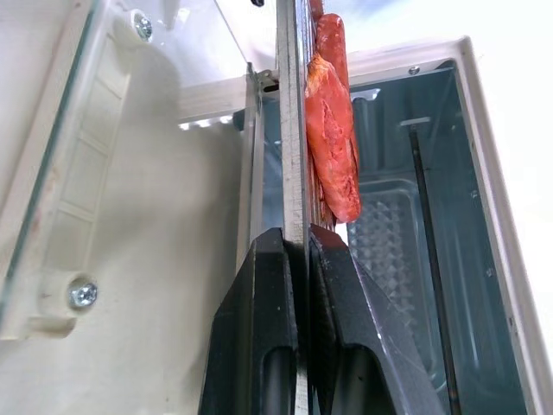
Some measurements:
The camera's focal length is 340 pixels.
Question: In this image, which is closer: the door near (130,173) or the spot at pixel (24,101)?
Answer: the spot at pixel (24,101)

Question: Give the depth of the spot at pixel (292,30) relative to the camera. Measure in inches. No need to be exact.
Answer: 4 inches

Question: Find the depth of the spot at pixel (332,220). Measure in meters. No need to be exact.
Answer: 0.17 meters

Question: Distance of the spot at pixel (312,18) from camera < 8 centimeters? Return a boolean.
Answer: false

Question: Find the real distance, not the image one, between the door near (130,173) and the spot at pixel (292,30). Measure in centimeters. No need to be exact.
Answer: 15 centimeters

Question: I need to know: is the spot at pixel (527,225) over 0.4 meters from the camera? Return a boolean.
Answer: false

